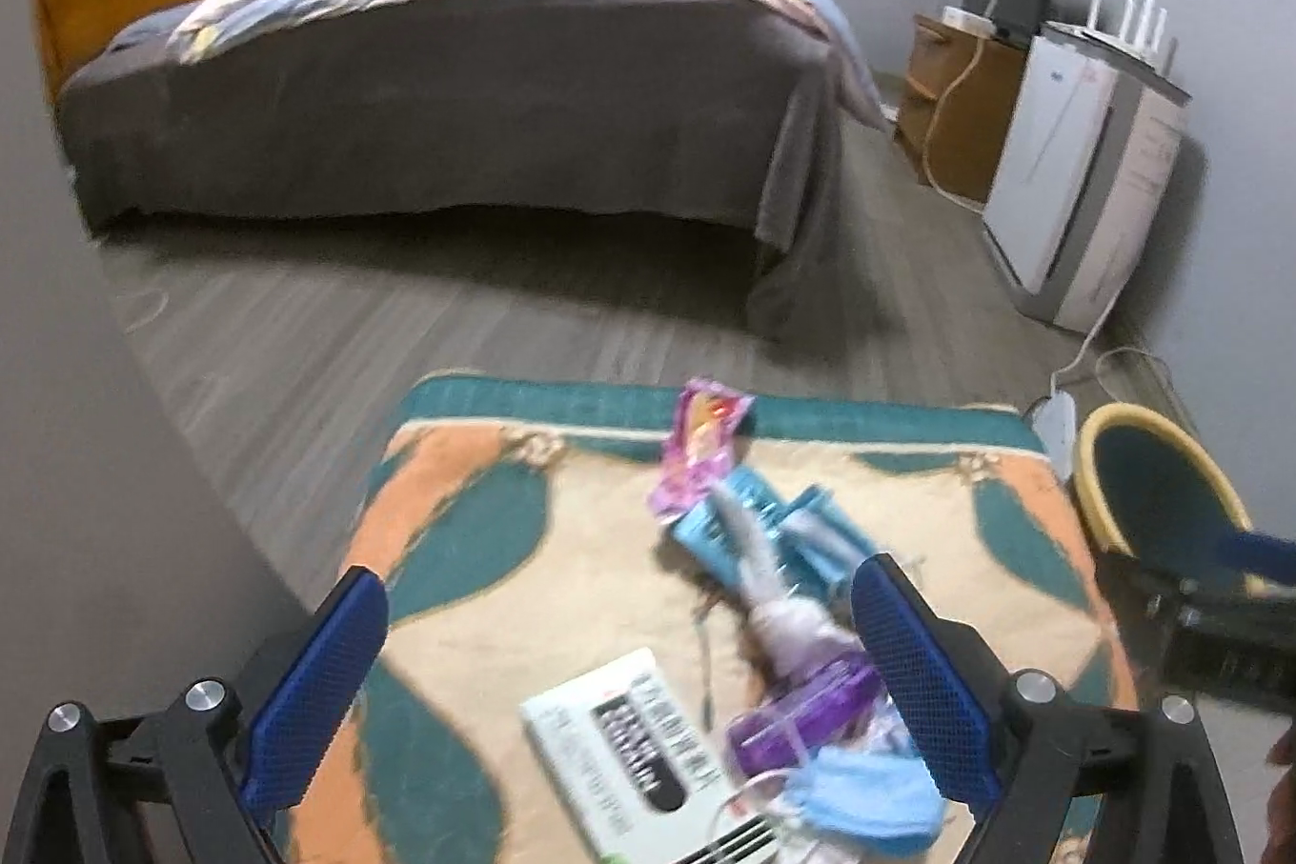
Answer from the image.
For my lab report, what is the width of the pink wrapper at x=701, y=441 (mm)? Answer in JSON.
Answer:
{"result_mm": 45}
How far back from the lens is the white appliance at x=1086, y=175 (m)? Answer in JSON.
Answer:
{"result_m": 0.769}
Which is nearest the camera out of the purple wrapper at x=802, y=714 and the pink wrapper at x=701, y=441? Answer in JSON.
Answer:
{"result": "purple wrapper"}
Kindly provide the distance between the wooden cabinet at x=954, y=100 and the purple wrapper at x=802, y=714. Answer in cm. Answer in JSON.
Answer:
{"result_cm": 163.7}
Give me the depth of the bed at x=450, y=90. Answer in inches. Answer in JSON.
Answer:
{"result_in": 31.0}
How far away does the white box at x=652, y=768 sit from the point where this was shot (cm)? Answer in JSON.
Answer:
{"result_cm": 23.0}
